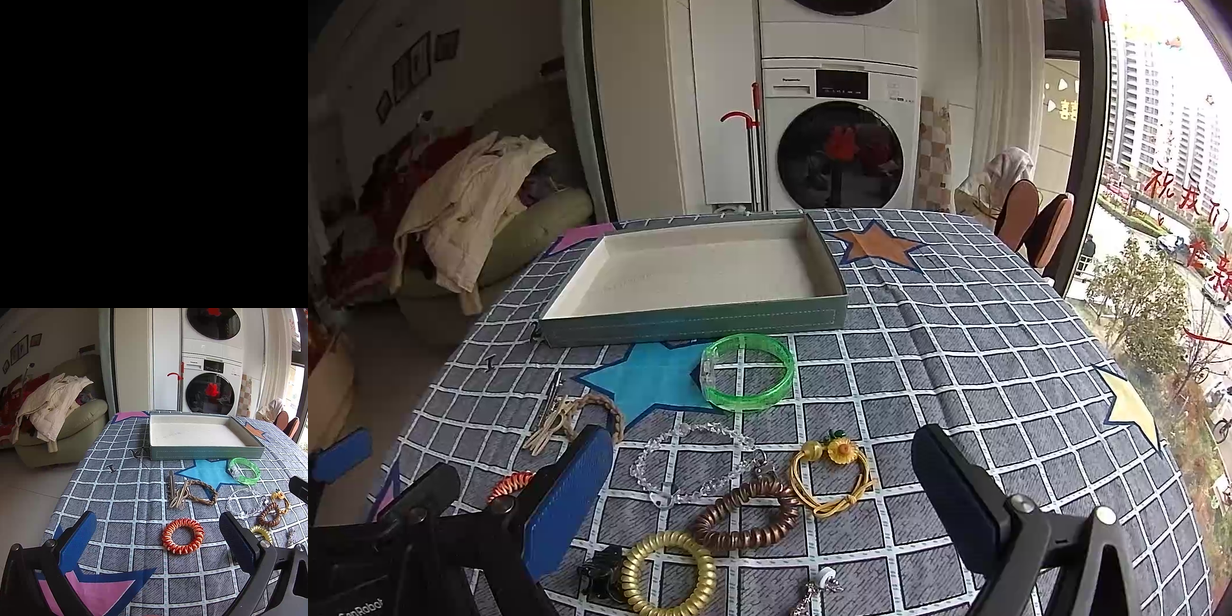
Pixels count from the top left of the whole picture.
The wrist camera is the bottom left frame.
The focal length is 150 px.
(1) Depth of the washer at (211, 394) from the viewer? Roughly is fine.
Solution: Measured from the camera, the washer at (211, 394) is 122 cm away.
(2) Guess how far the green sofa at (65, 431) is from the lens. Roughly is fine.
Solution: The distance from the camera to the green sofa at (65, 431) comes out to 88 cm.
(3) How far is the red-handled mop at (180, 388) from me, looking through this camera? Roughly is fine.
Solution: The depth at the red-handled mop at (180, 388) is 109 cm.
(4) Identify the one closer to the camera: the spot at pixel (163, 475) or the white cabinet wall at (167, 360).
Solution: From the camera's viewpoint, the closer of the spot at pixel (163, 475) and the white cabinet wall at (167, 360) is the spot at pixel (163, 475).
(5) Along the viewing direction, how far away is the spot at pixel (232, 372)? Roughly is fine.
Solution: In camera coordinates, the spot at pixel (232, 372) has a depth of 105 cm.
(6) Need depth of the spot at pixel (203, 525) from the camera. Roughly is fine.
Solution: The spot at pixel (203, 525) lies at roughly 19 cm from the camera.
